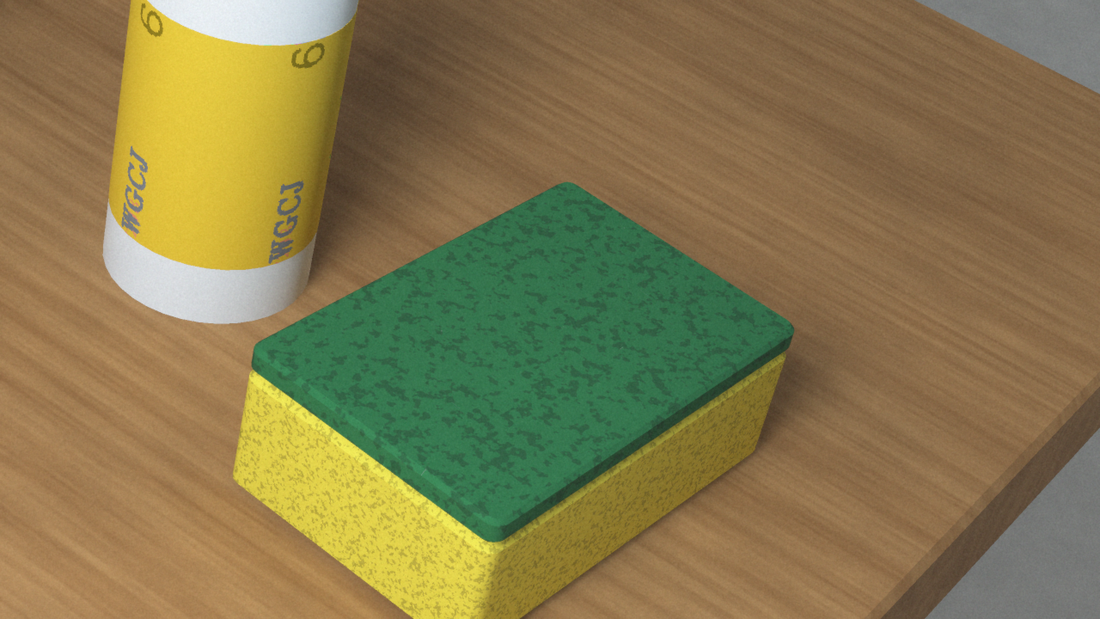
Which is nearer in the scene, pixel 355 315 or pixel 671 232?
pixel 355 315

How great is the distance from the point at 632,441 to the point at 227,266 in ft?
0.346

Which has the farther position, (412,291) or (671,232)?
(671,232)

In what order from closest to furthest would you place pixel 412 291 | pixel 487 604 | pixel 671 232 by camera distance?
pixel 487 604 < pixel 412 291 < pixel 671 232

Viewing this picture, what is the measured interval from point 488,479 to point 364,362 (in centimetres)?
3.8

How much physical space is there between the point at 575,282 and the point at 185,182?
0.085 m

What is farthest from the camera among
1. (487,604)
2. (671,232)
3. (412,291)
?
(671,232)

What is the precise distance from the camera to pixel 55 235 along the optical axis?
54.6cm

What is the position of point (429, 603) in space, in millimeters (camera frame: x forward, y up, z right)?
(465, -56, -23)

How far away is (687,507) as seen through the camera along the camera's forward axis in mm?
516

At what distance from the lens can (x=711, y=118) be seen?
25.36 inches

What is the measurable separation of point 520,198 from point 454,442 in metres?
0.145

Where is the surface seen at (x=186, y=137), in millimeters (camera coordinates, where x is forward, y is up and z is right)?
(504, 36, -76)

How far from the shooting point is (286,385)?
1.537 feet

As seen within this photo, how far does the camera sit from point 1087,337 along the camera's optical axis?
59.8 cm

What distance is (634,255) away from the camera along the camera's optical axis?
52.2cm

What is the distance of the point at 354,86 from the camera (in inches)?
24.44

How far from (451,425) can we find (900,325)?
0.161 m

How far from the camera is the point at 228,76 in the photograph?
0.494 metres

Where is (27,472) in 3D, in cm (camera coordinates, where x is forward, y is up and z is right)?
(48.4, -3.3, -10.5)

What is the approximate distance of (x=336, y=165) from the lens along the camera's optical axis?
1.939 ft

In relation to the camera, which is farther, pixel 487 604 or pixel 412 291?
pixel 412 291

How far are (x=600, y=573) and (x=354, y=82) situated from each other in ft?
0.592
